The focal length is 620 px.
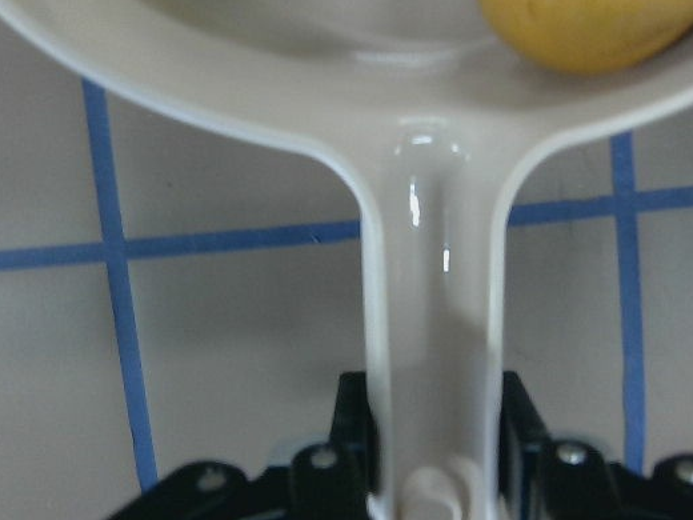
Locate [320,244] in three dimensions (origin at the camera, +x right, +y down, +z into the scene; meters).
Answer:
(-0.012, -0.007, 0.293)

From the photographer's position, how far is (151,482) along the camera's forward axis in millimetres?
312

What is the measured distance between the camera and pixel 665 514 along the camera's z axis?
3.92 inches

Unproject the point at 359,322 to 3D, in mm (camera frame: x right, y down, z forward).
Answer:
(6, 29, 297)

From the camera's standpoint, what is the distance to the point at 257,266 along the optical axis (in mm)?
296

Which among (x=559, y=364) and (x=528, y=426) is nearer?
(x=528, y=426)

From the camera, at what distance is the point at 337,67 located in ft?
0.649

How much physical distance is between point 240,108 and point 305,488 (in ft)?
0.336

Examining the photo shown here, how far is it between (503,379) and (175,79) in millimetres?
114

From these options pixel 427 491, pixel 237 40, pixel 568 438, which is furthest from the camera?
pixel 237 40

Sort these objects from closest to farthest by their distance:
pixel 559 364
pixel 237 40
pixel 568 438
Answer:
pixel 568 438 → pixel 237 40 → pixel 559 364

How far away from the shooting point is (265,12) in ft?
0.654

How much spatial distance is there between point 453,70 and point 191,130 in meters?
0.139

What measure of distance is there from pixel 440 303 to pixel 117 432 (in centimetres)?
21.2

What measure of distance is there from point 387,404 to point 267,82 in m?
0.099

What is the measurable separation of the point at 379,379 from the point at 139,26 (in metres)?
0.120

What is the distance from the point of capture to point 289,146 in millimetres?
163

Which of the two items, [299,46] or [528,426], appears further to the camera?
[299,46]

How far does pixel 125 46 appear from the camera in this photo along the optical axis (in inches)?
6.67

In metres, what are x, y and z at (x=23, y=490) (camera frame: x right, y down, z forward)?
(-0.158, 0.113, 0.317)

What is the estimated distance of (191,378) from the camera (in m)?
0.305

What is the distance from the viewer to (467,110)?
0.172 metres

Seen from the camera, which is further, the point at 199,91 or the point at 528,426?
the point at 199,91
